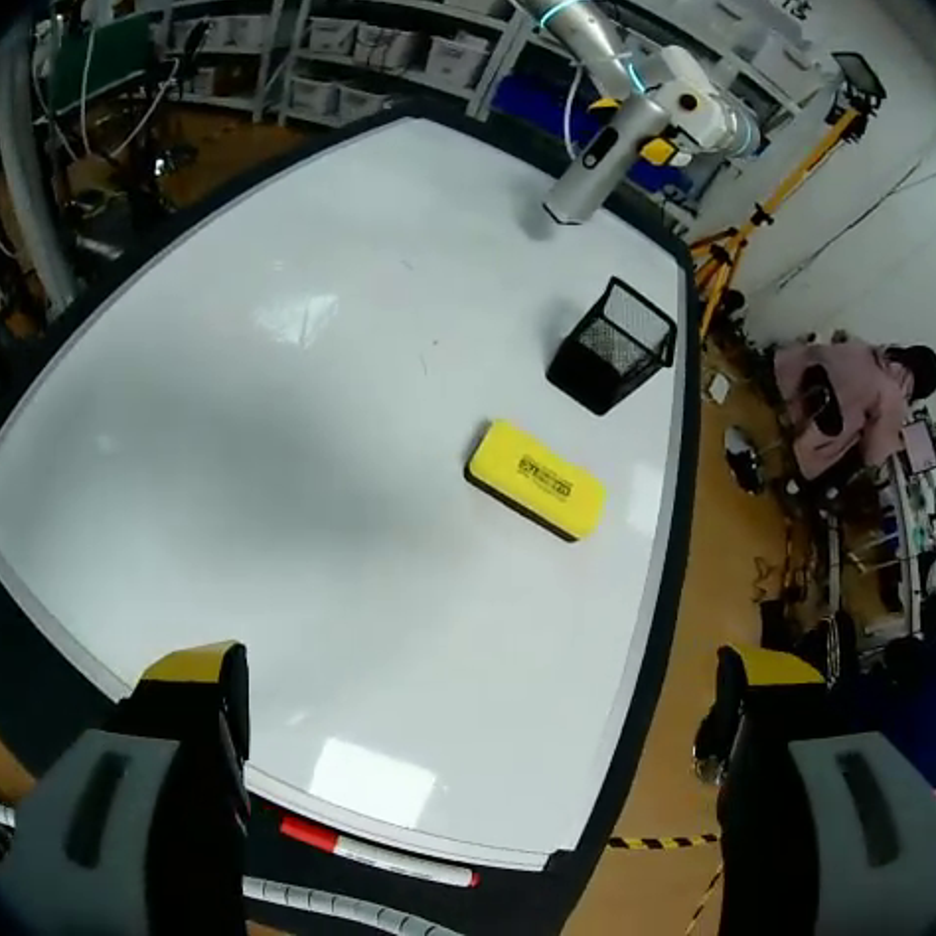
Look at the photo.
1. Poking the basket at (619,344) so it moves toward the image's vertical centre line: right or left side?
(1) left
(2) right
(2) right
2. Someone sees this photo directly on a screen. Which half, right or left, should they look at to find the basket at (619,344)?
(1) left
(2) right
(2) right
